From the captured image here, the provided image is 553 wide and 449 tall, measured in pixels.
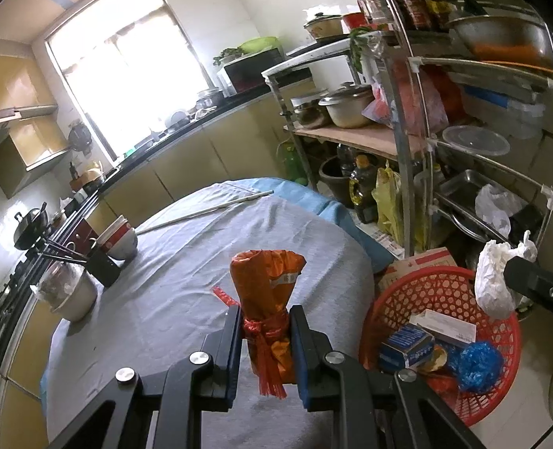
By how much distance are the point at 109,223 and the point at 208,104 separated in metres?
1.149

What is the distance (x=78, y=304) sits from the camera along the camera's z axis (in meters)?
0.458

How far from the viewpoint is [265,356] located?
9.8 centimetres

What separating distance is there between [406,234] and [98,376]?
846 millimetres

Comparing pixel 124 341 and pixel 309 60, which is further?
pixel 309 60

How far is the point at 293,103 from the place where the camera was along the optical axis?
4.231ft

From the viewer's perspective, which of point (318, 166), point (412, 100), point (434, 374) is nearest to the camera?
point (434, 374)

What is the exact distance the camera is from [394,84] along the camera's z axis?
0.412 meters

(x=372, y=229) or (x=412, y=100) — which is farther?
(x=372, y=229)

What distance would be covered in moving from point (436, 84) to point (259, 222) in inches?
25.98

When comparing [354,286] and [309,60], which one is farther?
[309,60]

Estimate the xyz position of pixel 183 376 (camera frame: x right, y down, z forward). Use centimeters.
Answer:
(-3.0, 4.9, 6.3)

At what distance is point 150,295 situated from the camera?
43.7 cm

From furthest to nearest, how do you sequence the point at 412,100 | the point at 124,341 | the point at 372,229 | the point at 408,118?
the point at 372,229 > the point at 408,118 > the point at 412,100 > the point at 124,341

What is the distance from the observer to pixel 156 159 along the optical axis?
57.18 inches

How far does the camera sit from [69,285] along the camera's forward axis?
44.8cm

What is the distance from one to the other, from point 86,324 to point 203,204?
47.8cm

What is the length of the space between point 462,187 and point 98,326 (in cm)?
102.6

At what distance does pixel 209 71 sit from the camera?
1.781m

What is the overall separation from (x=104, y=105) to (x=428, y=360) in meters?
2.538

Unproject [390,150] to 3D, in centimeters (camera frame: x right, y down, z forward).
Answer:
(29.4, -19.8, 56.1)

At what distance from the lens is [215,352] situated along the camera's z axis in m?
0.081

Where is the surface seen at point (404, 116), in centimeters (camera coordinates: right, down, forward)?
(29.0, -25.1, 45.5)
